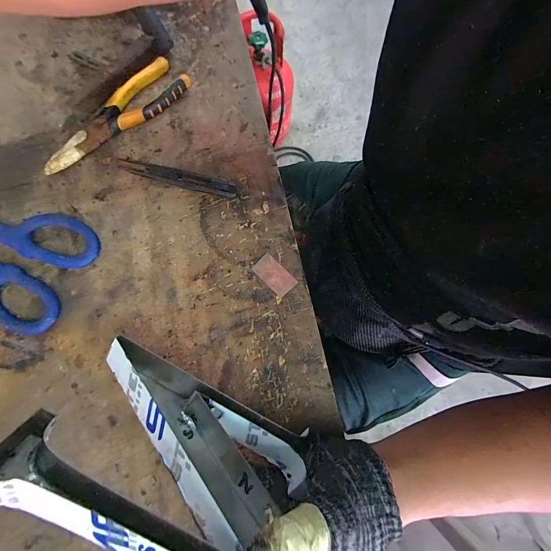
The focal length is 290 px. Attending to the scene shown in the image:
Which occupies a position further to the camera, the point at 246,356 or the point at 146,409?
the point at 246,356

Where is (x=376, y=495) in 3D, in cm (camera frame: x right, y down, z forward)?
(6.9, 15.1, 19.6)

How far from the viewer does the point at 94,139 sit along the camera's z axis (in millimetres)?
326

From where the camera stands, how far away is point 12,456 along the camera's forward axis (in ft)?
0.516

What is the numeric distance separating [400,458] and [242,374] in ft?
0.495

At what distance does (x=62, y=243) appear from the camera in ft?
1.010

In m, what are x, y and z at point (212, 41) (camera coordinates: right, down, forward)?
(-0.082, -0.306, 0.374)

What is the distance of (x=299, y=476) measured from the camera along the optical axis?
0.217 meters

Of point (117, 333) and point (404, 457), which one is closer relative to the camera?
point (404, 457)

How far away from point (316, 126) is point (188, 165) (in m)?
1.121

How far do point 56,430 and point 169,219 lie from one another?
0.746 feet

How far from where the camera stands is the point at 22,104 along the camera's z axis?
1.141 ft

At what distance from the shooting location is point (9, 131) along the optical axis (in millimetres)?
340

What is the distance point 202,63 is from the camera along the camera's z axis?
0.364m

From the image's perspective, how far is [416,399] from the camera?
1.399ft

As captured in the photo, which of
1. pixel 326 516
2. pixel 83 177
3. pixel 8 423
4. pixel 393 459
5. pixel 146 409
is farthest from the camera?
pixel 83 177

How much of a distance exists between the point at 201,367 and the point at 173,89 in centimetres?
31.9

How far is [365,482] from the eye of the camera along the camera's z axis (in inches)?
7.83

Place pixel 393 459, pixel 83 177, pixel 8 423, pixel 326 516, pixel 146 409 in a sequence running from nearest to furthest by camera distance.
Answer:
pixel 326 516
pixel 146 409
pixel 393 459
pixel 8 423
pixel 83 177

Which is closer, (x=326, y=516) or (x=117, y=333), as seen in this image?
(x=326, y=516)

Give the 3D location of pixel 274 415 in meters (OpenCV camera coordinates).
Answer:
(-0.001, 0.132, 0.270)

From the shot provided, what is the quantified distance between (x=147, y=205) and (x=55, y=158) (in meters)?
0.113

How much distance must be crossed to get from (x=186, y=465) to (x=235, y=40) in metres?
0.469
